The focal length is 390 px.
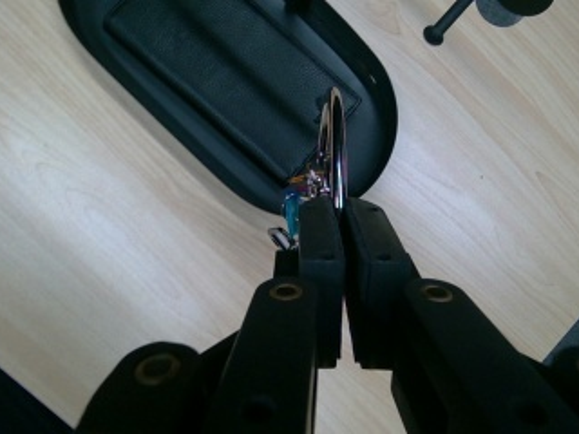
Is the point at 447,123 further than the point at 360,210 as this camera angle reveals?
Yes

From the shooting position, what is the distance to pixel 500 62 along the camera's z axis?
33.8 cm

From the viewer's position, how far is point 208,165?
0.321 metres

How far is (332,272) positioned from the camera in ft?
0.262

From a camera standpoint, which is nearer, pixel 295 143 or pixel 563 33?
pixel 295 143

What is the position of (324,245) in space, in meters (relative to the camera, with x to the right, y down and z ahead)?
(0.008, 0.006, 0.086)

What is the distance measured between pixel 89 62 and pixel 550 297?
17.52 inches

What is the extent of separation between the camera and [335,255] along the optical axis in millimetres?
81

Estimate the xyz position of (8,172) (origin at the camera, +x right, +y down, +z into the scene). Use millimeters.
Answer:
(-223, -35, 319)

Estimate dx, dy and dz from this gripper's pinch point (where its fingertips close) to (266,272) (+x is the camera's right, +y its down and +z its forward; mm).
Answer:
(-32, 40, 218)

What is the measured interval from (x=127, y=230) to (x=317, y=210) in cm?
25.6

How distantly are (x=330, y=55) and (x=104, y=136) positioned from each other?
0.196 metres

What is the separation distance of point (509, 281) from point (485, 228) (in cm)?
5.2

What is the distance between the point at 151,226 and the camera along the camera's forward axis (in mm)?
325

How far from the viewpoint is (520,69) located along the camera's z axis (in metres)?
0.339

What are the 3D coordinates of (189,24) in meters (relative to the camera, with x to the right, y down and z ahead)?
(-0.077, -0.148, 0.305)

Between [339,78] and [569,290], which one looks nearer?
[339,78]

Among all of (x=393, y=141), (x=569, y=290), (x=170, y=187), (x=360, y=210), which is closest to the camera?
(x=360, y=210)

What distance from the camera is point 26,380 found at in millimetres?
322

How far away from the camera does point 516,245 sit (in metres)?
0.343

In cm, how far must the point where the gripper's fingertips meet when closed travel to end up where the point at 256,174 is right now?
22.3

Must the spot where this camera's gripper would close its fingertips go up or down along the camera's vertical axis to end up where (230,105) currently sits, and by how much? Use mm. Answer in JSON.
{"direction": "up", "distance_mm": 93}

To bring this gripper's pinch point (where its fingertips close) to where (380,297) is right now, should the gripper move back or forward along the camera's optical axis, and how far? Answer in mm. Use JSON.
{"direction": "back", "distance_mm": 33}

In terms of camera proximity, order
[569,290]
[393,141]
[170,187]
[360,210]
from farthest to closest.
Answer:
[569,290]
[170,187]
[393,141]
[360,210]

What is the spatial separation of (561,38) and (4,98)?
18.69 inches

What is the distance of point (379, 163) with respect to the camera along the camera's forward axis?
323 mm

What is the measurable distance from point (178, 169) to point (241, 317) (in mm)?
133
